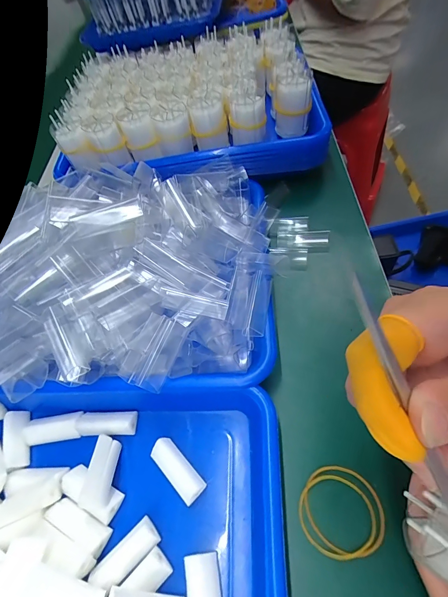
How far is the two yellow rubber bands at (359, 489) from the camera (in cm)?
20.9
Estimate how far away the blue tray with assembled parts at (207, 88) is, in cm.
41.5
